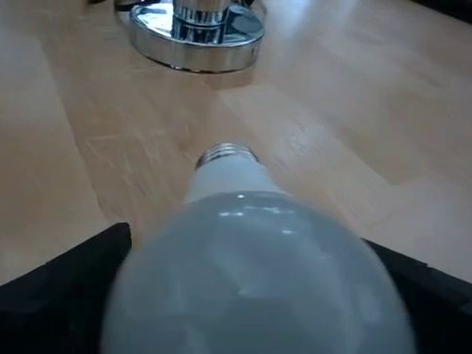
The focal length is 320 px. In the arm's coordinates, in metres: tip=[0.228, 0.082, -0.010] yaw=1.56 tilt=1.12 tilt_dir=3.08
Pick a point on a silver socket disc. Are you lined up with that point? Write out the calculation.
Silver socket disc: at (193, 48)
Going straight down, the gripper lands at: (221, 252)
Error right in the image ~ -0.012 m
Error up in the image ~ 0.144 m
Image right, in the arm's axes = (cos(yaw), sin(yaw)) = (cos(1.56), sin(1.56)) = (0.011, 1.000)
Image up, in the arm's axes = (-sin(yaw), cos(yaw)) = (-1.000, 0.011)
Move = error right * image right + error up * image up = -0.012 * (0.011, 1.000) + 0.144 * (-1.000, 0.011) = (-0.144, -0.010) m
Goal = tip + move = (0.228, 0.082) + (-0.144, -0.010) = (0.084, 0.072) m
Length of the move = sqrt((-0.144)**2 + (-0.010)**2) = 0.144 m
Lined up (within 0.02 m)? 0.144 >= 0.02, so no
